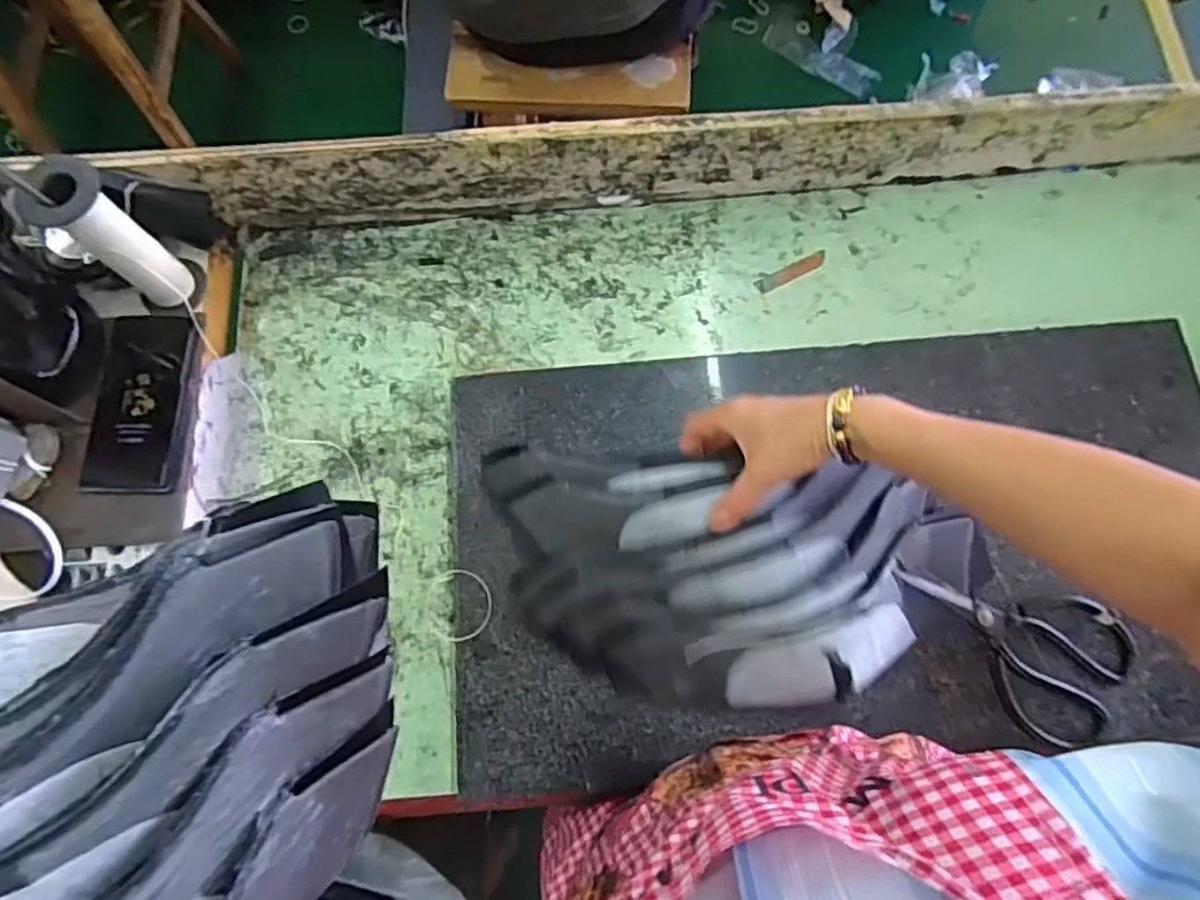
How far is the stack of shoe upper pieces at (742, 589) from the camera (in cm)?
50.8
